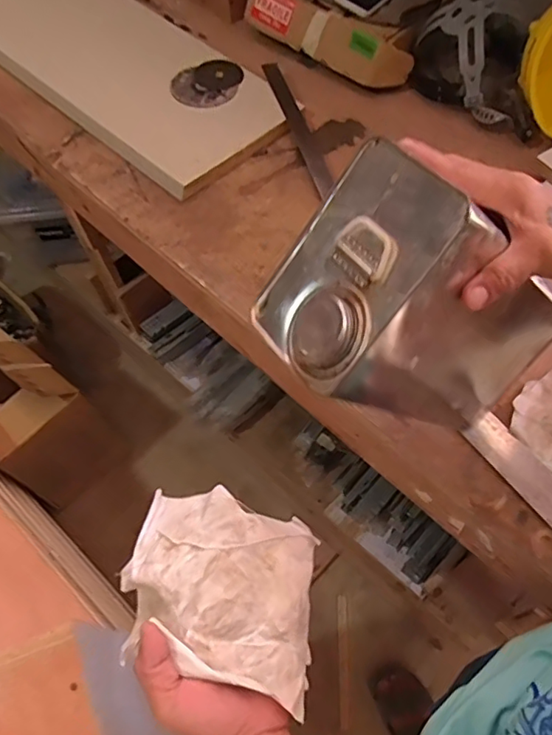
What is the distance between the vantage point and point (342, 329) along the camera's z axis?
36.6 cm

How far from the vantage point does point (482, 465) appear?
1.923ft

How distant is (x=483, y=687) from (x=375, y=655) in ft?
3.207

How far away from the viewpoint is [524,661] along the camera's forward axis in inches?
16.18

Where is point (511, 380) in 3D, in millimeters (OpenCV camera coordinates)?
(289, 17, 651)

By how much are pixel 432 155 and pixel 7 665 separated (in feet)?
1.883

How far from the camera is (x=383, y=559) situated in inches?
43.34

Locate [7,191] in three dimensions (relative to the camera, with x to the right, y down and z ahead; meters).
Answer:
(-0.576, -0.378, 1.356)

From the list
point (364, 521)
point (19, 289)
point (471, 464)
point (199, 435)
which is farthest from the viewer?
point (19, 289)

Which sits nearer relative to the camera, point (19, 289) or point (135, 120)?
point (135, 120)

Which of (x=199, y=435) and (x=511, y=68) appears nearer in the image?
(x=511, y=68)

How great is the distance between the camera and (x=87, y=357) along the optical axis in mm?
1733

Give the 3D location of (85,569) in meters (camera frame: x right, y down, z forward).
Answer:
(-0.390, 0.431, 1.200)

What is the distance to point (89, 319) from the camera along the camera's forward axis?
1.743 metres

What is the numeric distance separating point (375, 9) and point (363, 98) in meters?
0.138

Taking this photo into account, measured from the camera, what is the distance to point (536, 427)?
597mm

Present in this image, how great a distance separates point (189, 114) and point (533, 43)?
0.498 metres

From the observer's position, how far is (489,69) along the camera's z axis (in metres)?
0.915

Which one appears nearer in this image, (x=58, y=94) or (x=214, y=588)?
(x=214, y=588)

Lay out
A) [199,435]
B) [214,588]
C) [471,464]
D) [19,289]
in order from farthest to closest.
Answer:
[19,289] > [199,435] > [471,464] > [214,588]

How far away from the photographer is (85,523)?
1.318m

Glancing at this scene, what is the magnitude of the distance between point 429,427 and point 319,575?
930 mm

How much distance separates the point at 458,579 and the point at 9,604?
0.740 m
